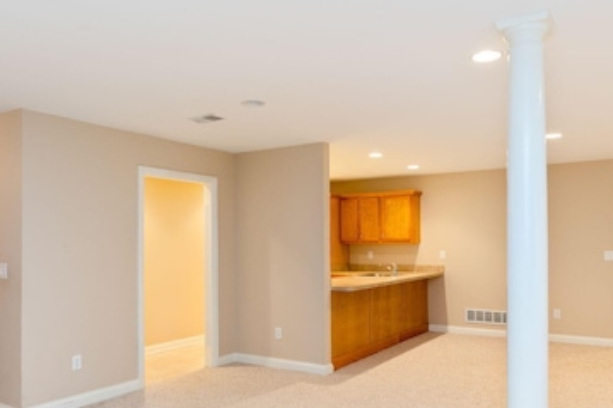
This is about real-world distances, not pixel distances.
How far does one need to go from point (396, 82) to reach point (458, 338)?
15.1ft

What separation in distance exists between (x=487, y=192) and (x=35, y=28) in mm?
6056

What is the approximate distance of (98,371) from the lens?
14.7 feet

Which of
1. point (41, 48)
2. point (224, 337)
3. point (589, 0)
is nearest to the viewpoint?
point (589, 0)

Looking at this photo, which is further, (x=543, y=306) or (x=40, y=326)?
(x=40, y=326)

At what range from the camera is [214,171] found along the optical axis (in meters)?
5.76

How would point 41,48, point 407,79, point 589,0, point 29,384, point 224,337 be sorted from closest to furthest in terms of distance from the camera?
point 589,0 → point 41,48 → point 407,79 → point 29,384 → point 224,337

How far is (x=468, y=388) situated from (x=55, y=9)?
418 cm

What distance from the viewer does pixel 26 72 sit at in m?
3.21

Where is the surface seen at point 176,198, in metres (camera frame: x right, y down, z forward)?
(-1.60, -0.06, 6.79)

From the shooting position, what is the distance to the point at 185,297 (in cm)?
686

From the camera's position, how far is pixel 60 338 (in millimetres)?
4234

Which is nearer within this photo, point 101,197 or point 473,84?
point 473,84

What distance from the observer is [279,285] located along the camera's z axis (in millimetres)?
5586

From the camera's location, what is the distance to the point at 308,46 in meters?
2.79

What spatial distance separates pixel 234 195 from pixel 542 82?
4065mm

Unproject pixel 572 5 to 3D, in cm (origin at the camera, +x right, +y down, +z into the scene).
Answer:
(113, -84, 230)

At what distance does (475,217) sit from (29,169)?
216 inches

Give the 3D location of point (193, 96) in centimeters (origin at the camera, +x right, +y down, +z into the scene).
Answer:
(-75, -72, 371)

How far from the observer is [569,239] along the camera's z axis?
6681 millimetres

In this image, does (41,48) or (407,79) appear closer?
(41,48)

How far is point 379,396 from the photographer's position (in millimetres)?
4448

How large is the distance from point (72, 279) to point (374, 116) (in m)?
2.72
